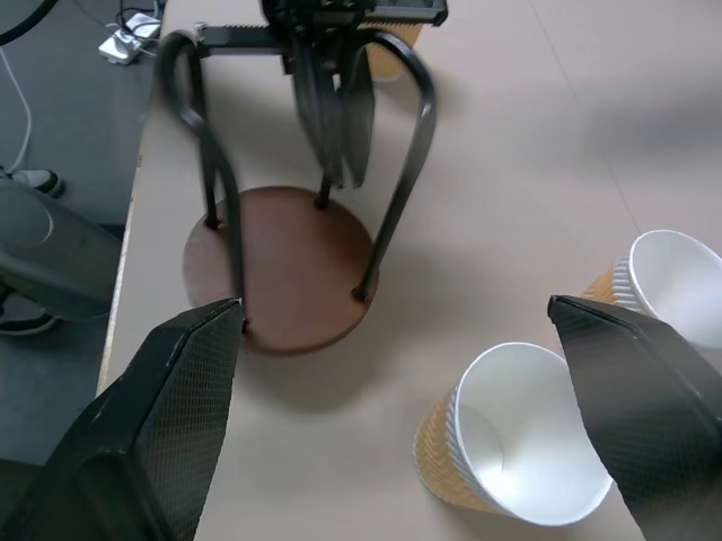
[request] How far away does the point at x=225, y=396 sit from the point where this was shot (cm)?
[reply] 9.0 cm
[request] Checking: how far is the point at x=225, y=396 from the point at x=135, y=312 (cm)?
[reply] 18.9 cm
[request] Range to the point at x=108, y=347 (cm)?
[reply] 24.3 cm
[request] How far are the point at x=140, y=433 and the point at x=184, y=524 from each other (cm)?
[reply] 2.0 cm
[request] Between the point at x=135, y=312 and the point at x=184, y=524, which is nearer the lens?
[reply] The point at x=184, y=524
